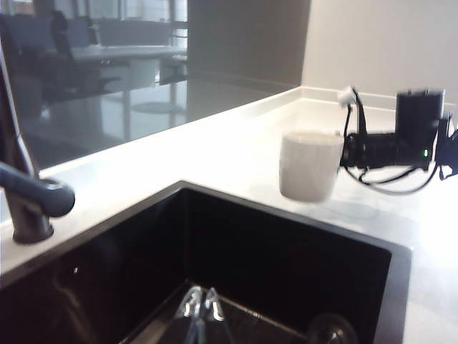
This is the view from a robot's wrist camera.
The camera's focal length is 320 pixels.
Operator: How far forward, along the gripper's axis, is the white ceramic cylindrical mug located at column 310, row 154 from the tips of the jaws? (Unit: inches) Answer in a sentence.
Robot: The fingertips would draw even with the white ceramic cylindrical mug located at column 310, row 154 after a forward move of 12.6 in.
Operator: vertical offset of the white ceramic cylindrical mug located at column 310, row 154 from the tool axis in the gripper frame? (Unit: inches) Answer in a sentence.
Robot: For the arm to point straight at the white ceramic cylindrical mug located at column 310, row 154, its up/down shift in gripper coordinates is 4.1 in down.
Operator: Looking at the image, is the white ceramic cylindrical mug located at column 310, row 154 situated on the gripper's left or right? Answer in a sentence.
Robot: In this image, the white ceramic cylindrical mug located at column 310, row 154 sits on the gripper's right.
